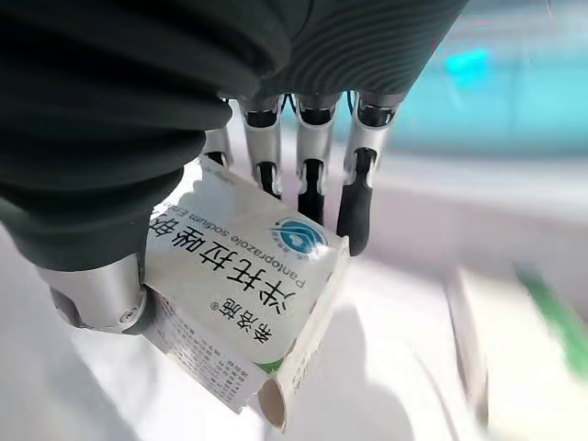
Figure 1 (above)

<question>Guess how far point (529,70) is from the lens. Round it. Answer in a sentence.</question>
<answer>Point (529,70) sits about 14 cm away.</answer>
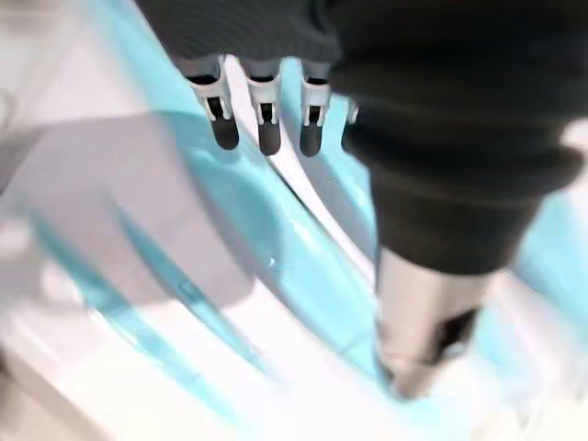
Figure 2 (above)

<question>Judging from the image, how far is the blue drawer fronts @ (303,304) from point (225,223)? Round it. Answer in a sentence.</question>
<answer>It's about 9 cm.</answer>
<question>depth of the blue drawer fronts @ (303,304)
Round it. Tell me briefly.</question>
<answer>Approximately 22 cm.</answer>
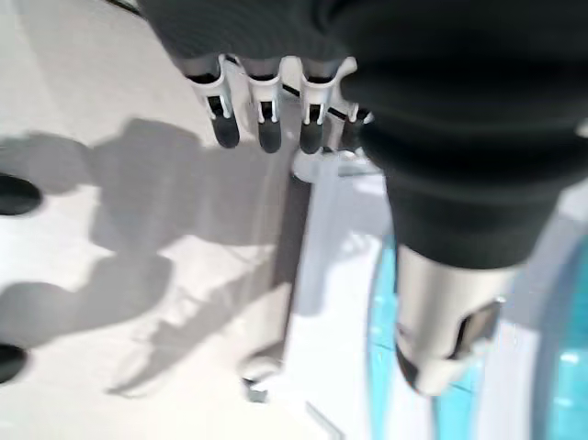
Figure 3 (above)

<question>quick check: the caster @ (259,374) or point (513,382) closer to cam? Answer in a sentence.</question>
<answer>It looks like point (513,382) is nearer.</answer>
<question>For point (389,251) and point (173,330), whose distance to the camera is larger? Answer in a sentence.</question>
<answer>Point (173,330) is the farther one.</answer>
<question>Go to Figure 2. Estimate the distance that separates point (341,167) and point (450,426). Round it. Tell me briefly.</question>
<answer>Close to 23 cm.</answer>
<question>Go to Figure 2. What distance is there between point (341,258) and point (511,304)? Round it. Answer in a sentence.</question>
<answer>I'd say 11 cm.</answer>
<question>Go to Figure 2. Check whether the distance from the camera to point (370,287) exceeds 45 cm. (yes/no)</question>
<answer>no</answer>
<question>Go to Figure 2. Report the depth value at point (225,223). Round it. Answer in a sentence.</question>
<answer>I'd say 21 cm.</answer>
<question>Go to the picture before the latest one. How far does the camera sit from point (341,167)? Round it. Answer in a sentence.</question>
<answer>The camera is 18 cm from point (341,167).</answer>
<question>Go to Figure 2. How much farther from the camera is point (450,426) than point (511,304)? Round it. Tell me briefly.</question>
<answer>by 5 cm</answer>
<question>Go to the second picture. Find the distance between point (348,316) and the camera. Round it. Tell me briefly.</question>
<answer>Around 21 cm.</answer>
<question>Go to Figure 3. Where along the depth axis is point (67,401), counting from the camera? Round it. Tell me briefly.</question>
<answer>51 cm from the camera.</answer>
